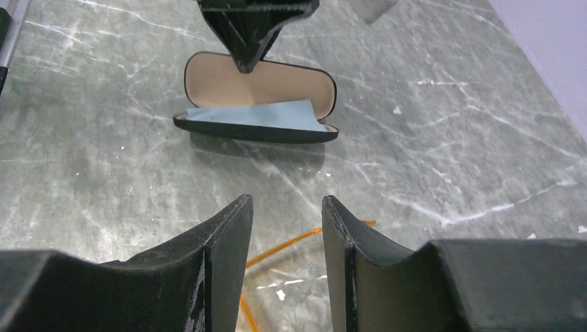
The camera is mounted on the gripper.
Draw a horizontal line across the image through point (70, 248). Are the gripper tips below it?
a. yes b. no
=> b
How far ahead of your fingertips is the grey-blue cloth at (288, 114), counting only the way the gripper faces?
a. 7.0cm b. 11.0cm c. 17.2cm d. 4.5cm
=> c
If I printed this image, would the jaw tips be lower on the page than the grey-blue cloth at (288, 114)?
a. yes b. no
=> a
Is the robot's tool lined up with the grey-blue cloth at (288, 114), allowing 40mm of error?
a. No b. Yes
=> a
